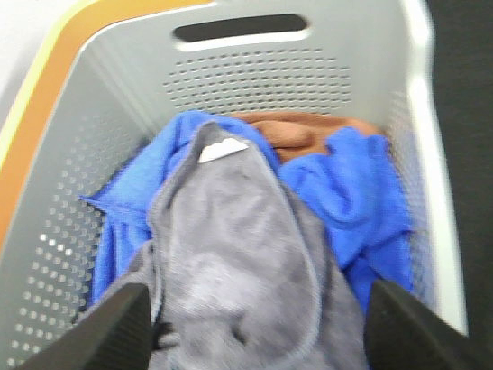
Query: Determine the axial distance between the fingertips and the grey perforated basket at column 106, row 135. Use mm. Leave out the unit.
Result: 276
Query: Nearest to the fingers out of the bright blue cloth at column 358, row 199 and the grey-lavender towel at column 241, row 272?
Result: grey-lavender towel
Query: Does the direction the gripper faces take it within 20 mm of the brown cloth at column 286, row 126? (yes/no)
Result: No
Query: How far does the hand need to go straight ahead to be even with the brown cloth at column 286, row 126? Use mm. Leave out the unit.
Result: 319
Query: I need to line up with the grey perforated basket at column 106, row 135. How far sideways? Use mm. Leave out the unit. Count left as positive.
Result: 125
